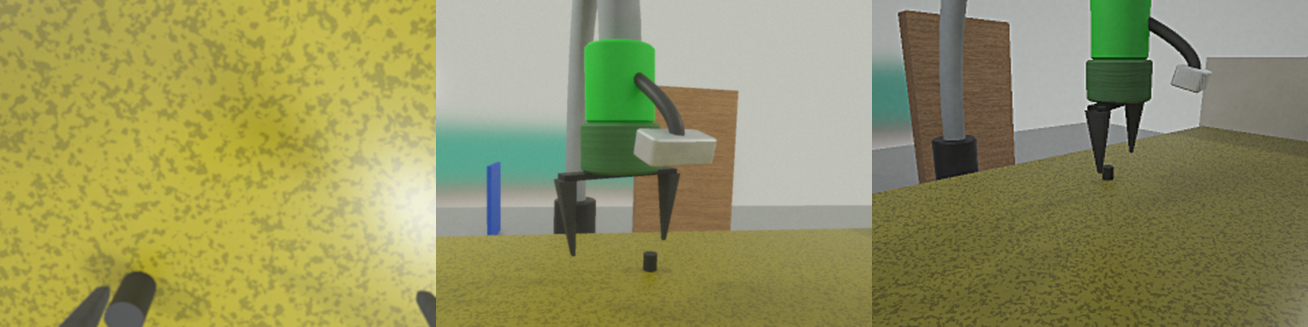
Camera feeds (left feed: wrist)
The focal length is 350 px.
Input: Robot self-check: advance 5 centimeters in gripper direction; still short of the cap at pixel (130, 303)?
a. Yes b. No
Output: b
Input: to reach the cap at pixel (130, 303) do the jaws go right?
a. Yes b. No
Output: b
